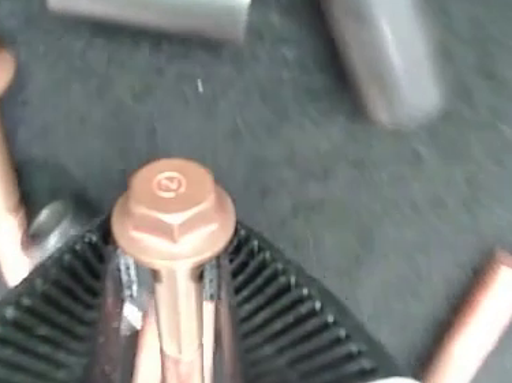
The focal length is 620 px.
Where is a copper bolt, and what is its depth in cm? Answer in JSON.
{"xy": [496, 300], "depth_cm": 16.1}
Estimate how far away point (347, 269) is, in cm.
16.5
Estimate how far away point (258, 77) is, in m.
0.135
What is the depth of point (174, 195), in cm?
11.5
